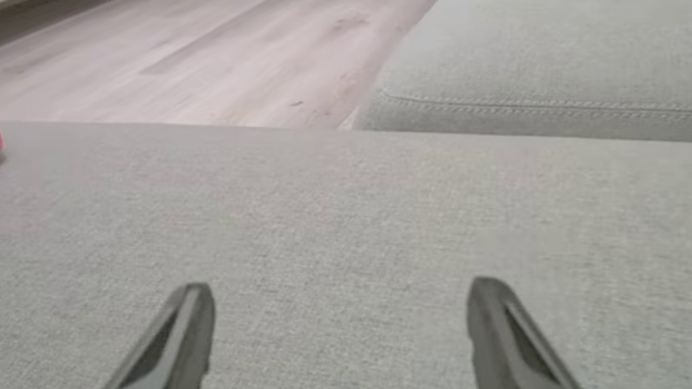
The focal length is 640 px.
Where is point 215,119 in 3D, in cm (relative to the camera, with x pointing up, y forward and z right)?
(17.0, 147.6, -29.9)

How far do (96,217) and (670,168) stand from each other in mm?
282

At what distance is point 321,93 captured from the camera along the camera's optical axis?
1558 millimetres

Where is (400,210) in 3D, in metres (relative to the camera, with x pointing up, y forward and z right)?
(-0.007, 0.289, 0.025)

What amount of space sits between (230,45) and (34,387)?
73.72 inches

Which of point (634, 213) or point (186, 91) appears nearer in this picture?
point (634, 213)

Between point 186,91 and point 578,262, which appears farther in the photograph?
point 186,91

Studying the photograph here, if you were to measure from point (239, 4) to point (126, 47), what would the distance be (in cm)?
55.0

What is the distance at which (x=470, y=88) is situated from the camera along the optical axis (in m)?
0.544

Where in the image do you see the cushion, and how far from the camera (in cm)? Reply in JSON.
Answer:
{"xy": [666, 356], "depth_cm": 19.4}

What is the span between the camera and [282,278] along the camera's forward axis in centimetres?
24.7

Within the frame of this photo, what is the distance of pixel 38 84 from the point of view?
73.03 inches

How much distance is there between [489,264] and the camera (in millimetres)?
243

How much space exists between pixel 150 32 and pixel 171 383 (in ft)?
7.647

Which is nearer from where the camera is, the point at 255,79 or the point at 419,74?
the point at 419,74

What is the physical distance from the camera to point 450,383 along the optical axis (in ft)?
0.629

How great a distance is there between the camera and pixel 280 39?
2.010 metres

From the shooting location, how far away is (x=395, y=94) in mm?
573
